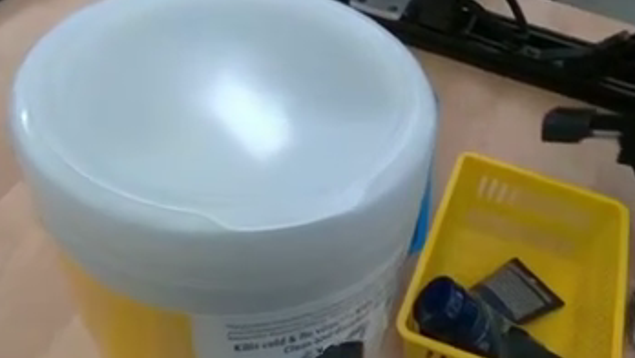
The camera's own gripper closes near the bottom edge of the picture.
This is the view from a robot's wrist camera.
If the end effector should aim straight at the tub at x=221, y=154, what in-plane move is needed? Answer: left: 4.3 cm and up: 3.1 cm
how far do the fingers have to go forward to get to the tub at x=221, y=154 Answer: 3.3 cm
